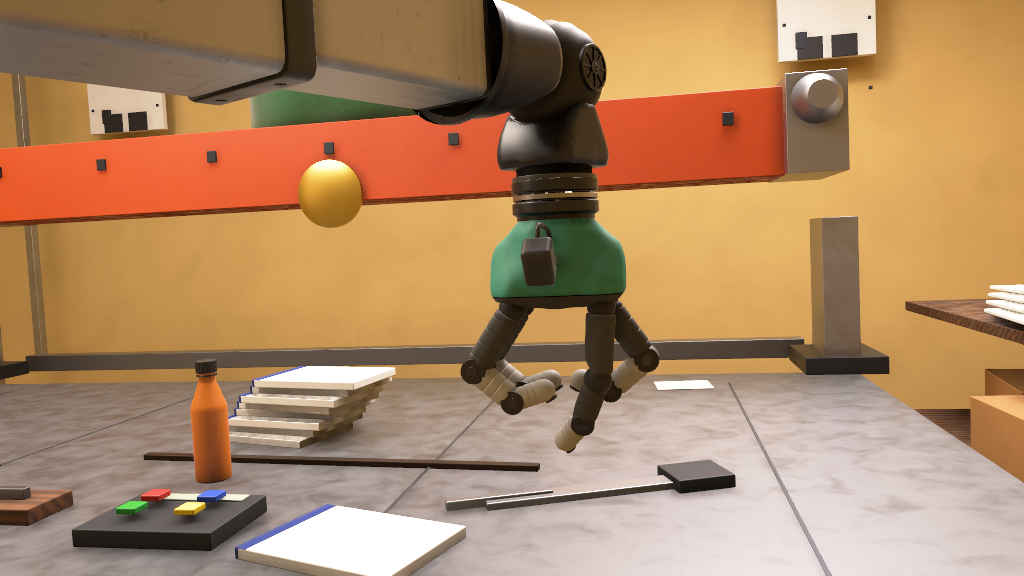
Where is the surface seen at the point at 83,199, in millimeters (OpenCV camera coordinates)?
(-1157, -239, 2068)

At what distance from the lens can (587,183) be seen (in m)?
0.507

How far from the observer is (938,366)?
2928 millimetres

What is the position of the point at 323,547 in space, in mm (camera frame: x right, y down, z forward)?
(-206, 283, 835)

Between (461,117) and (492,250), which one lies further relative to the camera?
(492,250)

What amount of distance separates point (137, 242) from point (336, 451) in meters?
2.680

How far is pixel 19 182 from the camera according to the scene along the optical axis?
210.0cm

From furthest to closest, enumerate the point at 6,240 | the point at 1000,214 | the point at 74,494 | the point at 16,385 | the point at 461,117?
the point at 6,240, the point at 1000,214, the point at 16,385, the point at 74,494, the point at 461,117

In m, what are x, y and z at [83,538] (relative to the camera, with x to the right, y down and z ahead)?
(-0.503, 0.294, 0.899)

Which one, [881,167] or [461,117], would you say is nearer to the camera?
[461,117]

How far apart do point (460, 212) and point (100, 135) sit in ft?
5.682

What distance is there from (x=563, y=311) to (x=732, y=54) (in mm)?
1212

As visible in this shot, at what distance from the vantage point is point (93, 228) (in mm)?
3544

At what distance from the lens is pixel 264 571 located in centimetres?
81.3

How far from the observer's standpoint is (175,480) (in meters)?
1.162

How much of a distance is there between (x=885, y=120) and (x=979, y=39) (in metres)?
0.426

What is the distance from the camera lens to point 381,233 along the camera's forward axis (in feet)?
10.807

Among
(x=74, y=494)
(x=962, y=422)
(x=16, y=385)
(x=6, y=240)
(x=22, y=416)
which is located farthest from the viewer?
(x=6, y=240)

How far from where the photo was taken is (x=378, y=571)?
0.766 meters

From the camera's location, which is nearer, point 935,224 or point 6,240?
point 935,224

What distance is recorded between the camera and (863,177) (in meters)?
2.931

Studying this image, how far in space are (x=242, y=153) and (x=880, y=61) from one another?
2.336 meters

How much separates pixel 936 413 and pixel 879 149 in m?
1.245
